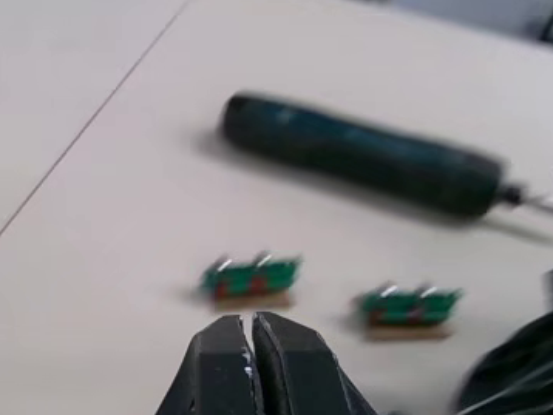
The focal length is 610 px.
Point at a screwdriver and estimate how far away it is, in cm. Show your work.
Pixel: (442, 178)
Edges: (387, 193), (402, 134)
Size in the image = sqrt((402 - 387)**2 + (193 - 134)**2) = 61 px
Real size ~ 3.5 cm
Depth = focal length * real size / size in the image = 610 * 3.5 / 61 = 35.0 cm
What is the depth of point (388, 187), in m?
0.362
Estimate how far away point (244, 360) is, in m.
0.078
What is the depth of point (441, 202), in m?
0.354
